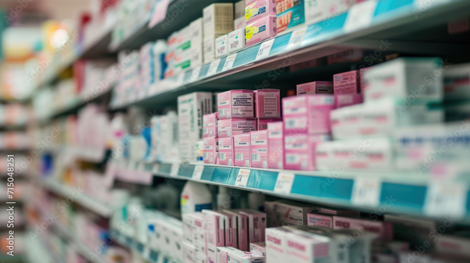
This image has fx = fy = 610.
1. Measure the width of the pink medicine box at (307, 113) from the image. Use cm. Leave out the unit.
8.9
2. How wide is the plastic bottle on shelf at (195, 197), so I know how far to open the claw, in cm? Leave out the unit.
8.1
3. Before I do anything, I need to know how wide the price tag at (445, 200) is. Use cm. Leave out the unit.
5.5
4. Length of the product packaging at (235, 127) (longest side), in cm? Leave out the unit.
8.5
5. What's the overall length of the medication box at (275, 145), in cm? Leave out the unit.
8.9
